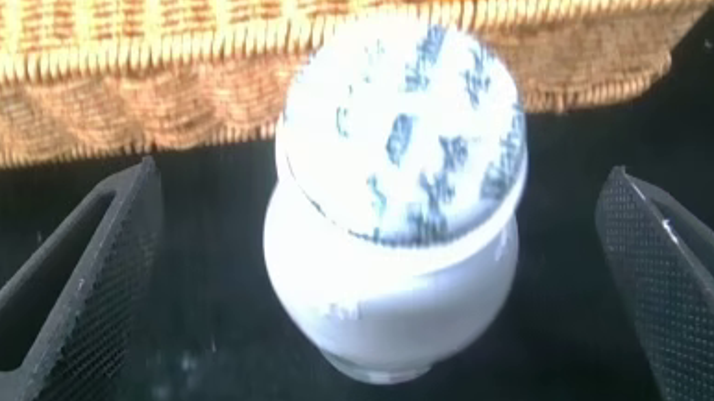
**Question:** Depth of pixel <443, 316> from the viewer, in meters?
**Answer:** 0.10 m

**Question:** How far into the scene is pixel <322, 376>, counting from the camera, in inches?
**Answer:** 8 in

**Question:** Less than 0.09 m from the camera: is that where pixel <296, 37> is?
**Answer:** Nope

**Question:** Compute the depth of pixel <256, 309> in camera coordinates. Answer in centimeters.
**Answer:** 21 cm

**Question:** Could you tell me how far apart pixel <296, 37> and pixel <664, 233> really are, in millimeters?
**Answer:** 107 mm

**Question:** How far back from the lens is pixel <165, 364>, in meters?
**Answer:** 0.20 m

